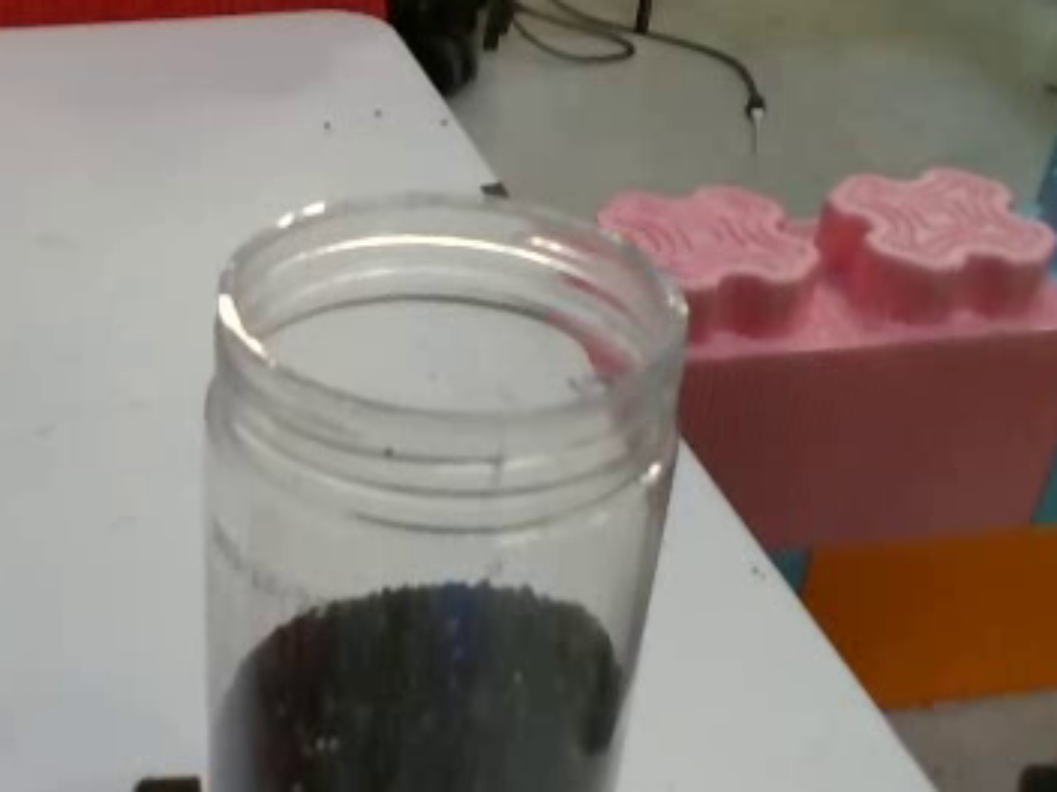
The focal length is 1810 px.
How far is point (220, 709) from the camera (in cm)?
26.7
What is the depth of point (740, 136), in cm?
203.7
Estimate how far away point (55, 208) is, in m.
0.659
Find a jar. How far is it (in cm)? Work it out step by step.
Location: (445, 367)
Endpoints: (207, 634), (631, 674)
Span in pixels = √((631 - 207)² + (674 - 634)²) = 426 px
Real span ≈ 6.0 cm
Distance = focal length · real span / span in pixels = 1810 · 6.0 / 426 = 25.5 cm
